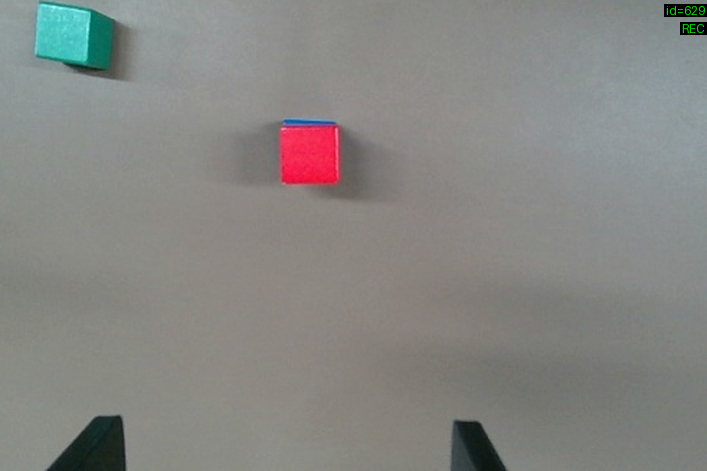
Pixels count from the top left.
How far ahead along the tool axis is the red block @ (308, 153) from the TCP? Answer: 31.9 centimeters.
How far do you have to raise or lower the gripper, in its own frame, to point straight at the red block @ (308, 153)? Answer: 8.9 centimeters up.
